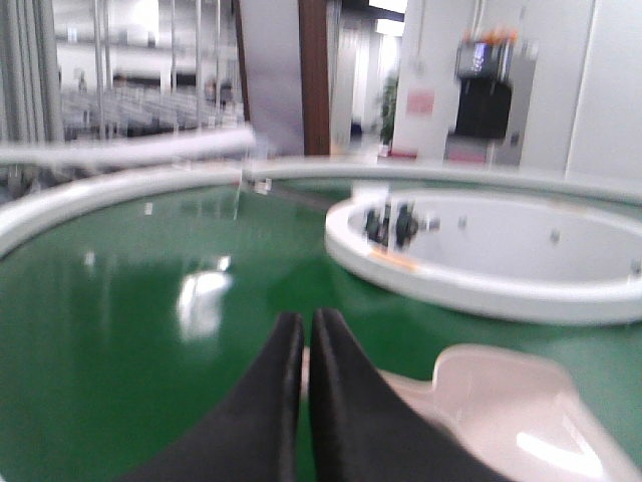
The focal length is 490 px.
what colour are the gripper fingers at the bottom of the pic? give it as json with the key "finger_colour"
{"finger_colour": "black"}
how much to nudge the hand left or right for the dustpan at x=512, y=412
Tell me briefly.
That's 181 mm to the right.
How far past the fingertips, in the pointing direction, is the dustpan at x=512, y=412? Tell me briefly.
235 mm in the pointing direction.
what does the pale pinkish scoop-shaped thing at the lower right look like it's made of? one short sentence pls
it looks like it's made of plastic.
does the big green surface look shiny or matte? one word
shiny
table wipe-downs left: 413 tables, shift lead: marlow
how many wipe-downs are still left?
413 tables
